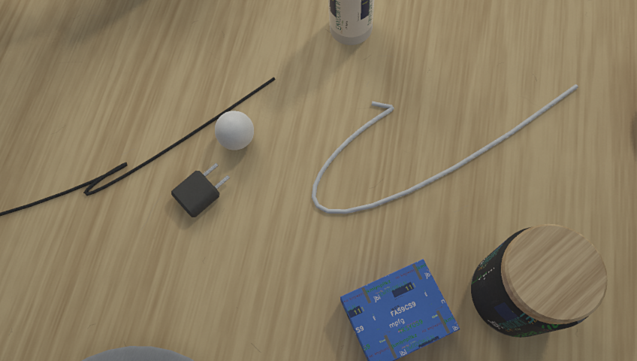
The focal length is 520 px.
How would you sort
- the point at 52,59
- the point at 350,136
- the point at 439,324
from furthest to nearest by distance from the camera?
the point at 52,59 → the point at 350,136 → the point at 439,324

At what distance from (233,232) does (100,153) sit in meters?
0.176

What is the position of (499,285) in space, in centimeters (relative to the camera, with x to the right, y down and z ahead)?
(14.0, 8.1, 39.9)

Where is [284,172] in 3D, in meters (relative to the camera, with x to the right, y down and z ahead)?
(-0.036, -0.008, 0.541)

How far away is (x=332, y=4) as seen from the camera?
1.782 feet

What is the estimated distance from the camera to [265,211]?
1.729ft

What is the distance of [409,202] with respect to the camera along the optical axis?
1.713 ft

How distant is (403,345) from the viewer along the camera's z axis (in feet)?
1.468

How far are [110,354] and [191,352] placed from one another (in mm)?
71

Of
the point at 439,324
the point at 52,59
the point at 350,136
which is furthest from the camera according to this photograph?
the point at 52,59

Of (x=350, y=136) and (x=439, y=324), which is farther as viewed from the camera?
(x=350, y=136)

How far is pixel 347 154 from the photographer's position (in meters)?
0.544

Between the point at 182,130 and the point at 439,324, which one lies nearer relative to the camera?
the point at 439,324

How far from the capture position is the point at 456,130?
547mm

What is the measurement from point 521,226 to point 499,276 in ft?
0.411

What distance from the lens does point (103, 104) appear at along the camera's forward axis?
58.2cm

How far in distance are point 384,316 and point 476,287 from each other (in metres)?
0.086

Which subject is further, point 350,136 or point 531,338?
point 350,136

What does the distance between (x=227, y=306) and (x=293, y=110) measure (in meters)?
0.217

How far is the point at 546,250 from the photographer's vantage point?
38.9cm

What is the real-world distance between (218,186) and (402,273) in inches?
7.98

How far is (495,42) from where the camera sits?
0.583 m

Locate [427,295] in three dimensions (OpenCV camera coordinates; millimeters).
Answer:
(97, 103, 461)
